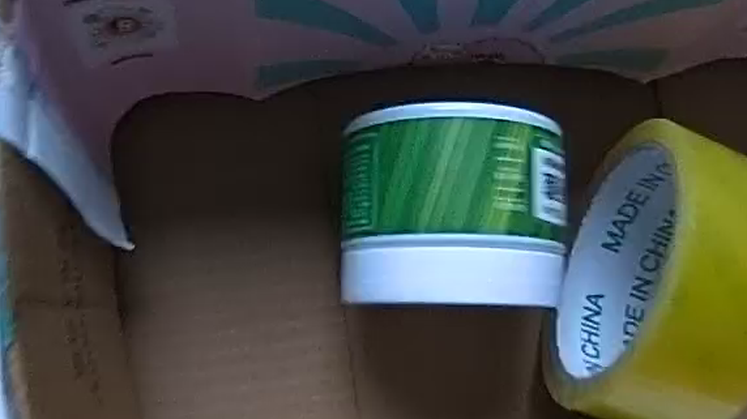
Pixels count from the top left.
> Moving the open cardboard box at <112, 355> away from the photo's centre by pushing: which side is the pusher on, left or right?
right
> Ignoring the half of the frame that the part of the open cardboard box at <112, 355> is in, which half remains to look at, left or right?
right
